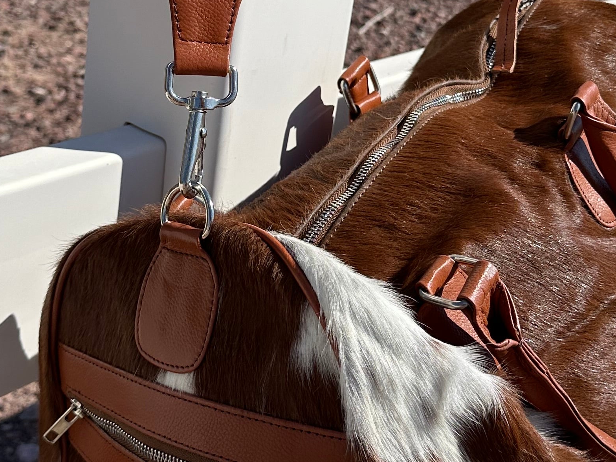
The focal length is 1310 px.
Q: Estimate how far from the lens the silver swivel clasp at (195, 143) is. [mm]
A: 621 mm
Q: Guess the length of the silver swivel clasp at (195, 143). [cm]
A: 6.9 cm
